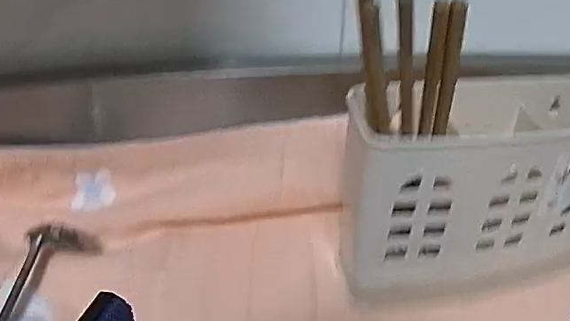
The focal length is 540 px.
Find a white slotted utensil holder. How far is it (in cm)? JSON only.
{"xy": [506, 193], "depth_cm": 32.5}
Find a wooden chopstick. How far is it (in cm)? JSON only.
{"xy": [457, 14], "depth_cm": 21.4}
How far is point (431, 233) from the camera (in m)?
0.33
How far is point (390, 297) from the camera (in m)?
0.36
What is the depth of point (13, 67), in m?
0.38
